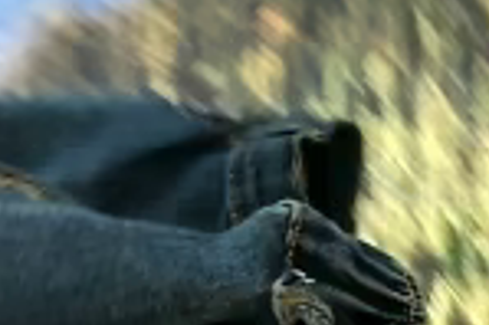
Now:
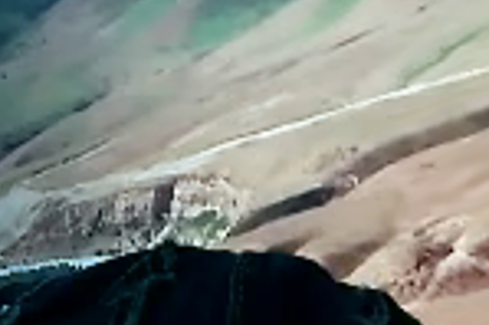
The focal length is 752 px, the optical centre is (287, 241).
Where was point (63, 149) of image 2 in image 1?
out of view
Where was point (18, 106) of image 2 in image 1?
out of view
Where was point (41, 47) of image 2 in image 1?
out of view
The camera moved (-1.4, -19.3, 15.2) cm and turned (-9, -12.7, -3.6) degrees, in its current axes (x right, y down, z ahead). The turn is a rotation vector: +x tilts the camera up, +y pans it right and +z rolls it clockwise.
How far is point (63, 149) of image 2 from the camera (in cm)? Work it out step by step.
Match in image 1: out of view, so can't triangulate
Depth ≈ 33.3 cm
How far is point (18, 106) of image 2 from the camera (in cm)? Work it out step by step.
Match in image 1: out of view, so can't triangulate
Depth ≈ 33.7 cm
